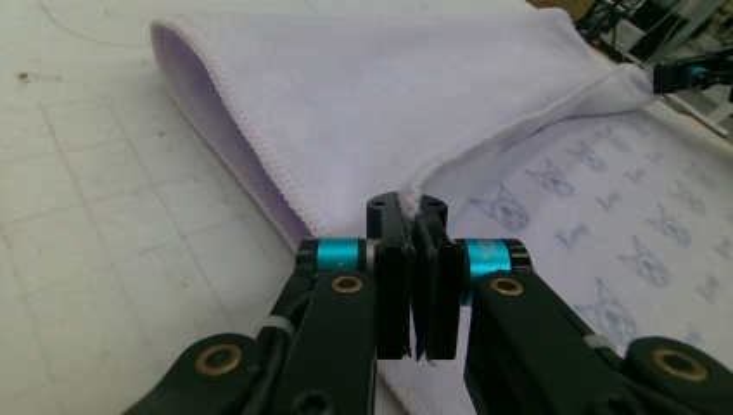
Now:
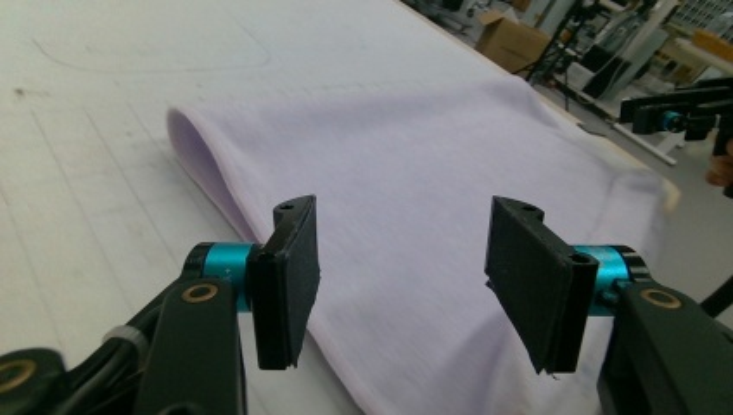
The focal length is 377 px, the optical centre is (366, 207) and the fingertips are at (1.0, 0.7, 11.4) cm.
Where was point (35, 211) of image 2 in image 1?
[45, 256]
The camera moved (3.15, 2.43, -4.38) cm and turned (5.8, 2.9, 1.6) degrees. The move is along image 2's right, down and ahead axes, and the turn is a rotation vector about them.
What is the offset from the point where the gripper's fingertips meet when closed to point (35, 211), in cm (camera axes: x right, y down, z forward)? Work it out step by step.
In image 1: (45, 256)
Lens distortion: small
Corrected for the turn = (45, 256) rotated by (-5.8, -2.9, -1.6) degrees = (6, 309)
Parallax in y = 309 - 211 = 98 px
Pixels from centre = 309 - 207 = 102 px
Depth = (focal length * move down - pixels from centre * move ahead) / parallax = (377 * 2.43 - 102 * (-4.38)) / 98 = (916.11 - (-446.76)) / 98 = 1362.87 / 98 = 13.9 cm
Right of the camera ≈ -12.4 cm
Down from the camera ≈ 0.2 cm
Offset = (right, down, depth) - fingertips = (-12.4, 0.2, 13.9) - (1.0, 0.7, 11.4) = (-13.4, -0.5, 2.5) cm
Between the fingers? no
